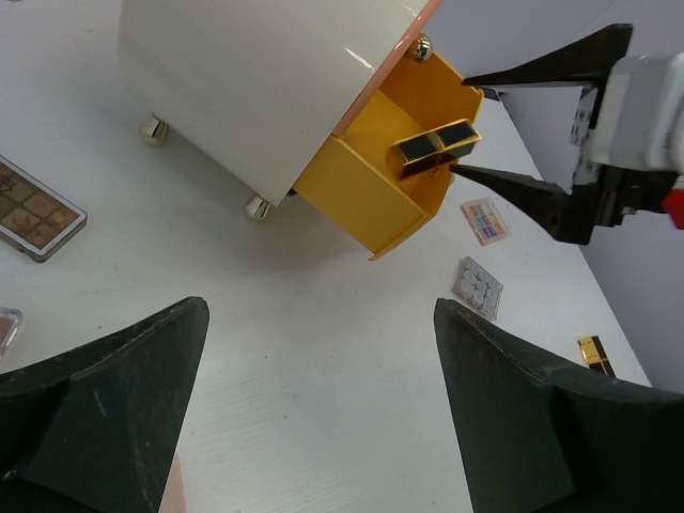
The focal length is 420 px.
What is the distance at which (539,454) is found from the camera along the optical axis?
73 mm

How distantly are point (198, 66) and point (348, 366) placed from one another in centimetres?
29.7

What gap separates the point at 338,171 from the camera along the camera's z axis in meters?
0.315

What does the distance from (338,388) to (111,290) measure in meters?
0.221

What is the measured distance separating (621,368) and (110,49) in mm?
846

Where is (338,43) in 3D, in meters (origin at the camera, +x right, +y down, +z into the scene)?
(0.003, -0.133, 0.254)

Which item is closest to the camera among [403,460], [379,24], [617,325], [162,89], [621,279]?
[379,24]

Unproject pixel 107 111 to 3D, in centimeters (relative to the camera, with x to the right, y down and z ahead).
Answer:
(-22.1, -14.6, 40.6)

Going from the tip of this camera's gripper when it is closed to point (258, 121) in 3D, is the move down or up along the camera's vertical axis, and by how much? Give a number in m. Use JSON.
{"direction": "up", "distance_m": 0.108}

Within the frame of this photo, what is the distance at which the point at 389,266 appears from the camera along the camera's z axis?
511mm

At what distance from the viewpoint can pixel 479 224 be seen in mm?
642

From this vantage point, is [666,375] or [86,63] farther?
[666,375]

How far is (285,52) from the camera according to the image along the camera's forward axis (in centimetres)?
24.8

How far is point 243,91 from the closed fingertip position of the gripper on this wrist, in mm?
175

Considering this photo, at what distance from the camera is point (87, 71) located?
413 millimetres

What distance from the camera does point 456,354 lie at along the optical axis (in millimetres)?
123

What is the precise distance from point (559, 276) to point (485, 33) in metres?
0.447

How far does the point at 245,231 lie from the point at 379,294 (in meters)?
0.169

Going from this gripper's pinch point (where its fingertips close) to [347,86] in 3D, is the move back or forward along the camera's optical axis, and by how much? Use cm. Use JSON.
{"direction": "forward", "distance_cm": 11.9}

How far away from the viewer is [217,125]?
11.18 inches

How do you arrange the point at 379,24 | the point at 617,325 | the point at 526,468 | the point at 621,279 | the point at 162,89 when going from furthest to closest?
the point at 621,279
the point at 617,325
the point at 162,89
the point at 379,24
the point at 526,468

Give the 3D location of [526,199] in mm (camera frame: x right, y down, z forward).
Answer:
(121, -39, 263)

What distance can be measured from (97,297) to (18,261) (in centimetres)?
6.1

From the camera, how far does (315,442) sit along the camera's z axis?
37.3 cm

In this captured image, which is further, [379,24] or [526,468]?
[379,24]

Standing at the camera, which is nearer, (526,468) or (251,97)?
(526,468)

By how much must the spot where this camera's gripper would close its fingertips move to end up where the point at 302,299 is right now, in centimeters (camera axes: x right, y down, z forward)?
(-2.6, 2.3, 28.0)
